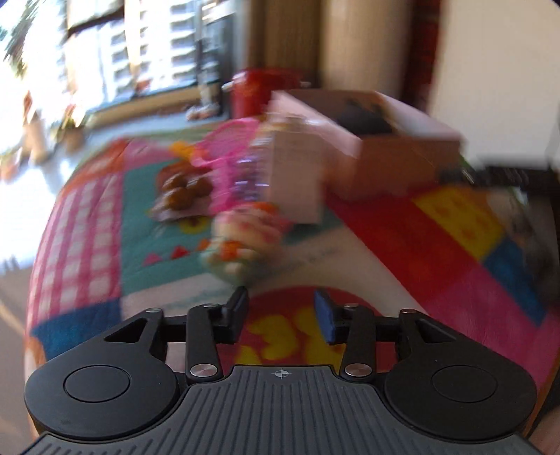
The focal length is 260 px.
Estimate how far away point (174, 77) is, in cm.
222.6
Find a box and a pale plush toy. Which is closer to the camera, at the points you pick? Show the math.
Box: pixel (364, 166), depth ≈ 23.0 cm
Pale plush toy: pixel (247, 232), depth ≈ 16.7 cm
Depths: 16.7 < 23.0
Closer to the camera: pale plush toy
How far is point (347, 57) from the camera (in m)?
0.794
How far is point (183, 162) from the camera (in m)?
0.311
